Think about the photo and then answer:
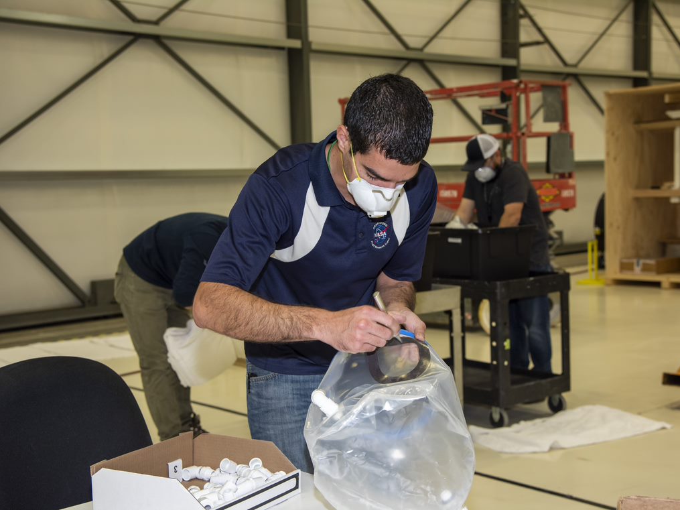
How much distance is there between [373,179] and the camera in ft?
5.89

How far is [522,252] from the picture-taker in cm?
442

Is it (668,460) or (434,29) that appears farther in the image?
(434,29)

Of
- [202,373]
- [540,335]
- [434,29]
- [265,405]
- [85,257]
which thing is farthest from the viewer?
[434,29]

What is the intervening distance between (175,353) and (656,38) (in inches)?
504

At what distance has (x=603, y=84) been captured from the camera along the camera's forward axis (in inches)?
517

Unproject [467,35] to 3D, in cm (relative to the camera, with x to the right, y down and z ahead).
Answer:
(184, -317, 1147)

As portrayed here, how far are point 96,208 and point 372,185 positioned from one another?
6867 millimetres

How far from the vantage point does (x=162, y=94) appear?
28.1ft

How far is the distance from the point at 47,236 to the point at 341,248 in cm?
657

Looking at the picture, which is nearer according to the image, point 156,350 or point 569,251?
point 156,350

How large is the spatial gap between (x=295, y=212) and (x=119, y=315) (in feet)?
22.7

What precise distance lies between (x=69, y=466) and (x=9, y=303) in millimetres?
6433

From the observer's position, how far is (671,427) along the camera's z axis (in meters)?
4.20

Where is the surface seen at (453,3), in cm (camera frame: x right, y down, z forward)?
(161, -359, 1128)

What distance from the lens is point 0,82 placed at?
753 centimetres

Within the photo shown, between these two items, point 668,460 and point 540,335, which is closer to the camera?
point 668,460

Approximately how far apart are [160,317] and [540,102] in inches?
377

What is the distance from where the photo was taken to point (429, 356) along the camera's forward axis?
1762mm

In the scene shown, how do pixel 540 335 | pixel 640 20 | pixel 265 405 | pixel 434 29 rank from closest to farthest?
pixel 265 405 → pixel 540 335 → pixel 434 29 → pixel 640 20

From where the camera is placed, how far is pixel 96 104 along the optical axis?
8.14 meters

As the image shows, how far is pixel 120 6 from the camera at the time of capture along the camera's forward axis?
27.0 ft

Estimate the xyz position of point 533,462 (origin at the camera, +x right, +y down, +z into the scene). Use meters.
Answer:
(0.92, 0.99, 3.77)
